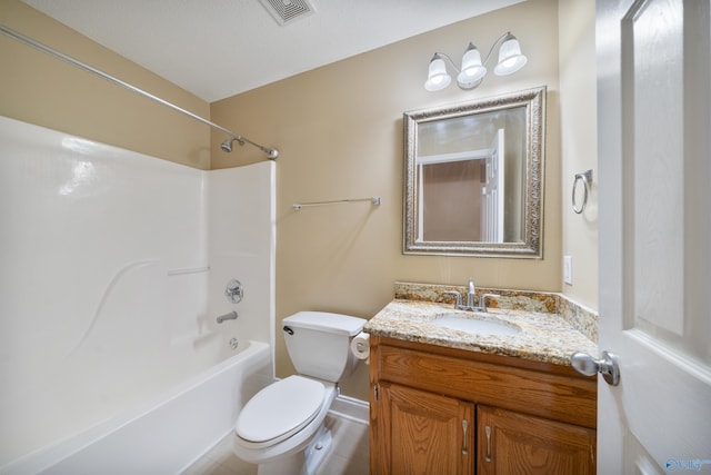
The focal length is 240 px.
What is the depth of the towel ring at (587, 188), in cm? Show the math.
Edge pixels: (587, 169), (578, 214)
Actual span ≈ 17.7 cm
Span in pixels = sqrt((587 - 578)^2 + (214 - 169)^2) = 46 px
Distance = focal length * actual span / span in pixels = 240 * 17.7 / 46 = 92.3 cm
